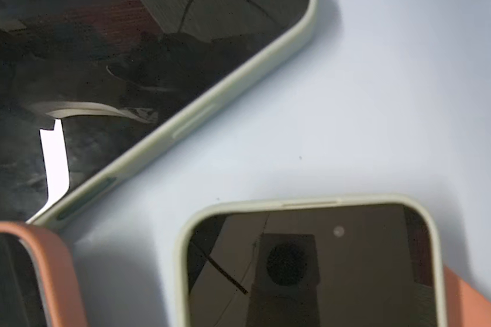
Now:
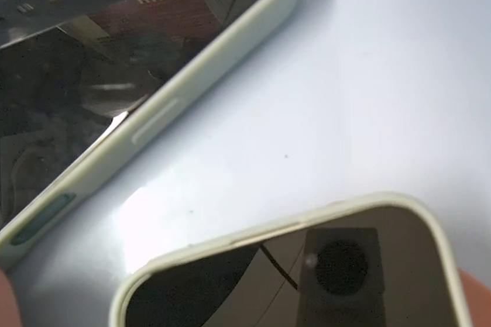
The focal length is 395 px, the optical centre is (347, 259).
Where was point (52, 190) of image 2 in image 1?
[101, 174]
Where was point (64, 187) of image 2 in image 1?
[111, 172]
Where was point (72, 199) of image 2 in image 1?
[112, 182]
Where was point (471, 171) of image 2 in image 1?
[443, 173]
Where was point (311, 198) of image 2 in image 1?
[321, 189]
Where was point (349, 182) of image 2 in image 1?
[351, 177]
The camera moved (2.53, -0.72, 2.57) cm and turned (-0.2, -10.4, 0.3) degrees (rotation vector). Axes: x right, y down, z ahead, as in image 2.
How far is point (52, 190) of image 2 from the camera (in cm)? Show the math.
Match in image 1: (101, 174)
Lens distortion: small, but non-square pixels can throw off triangulation
Depth ~ 10.5 cm
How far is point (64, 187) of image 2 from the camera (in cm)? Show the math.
Match in image 1: (111, 172)
Lens distortion: small, but non-square pixels can throw off triangulation
Depth ~ 10.7 cm
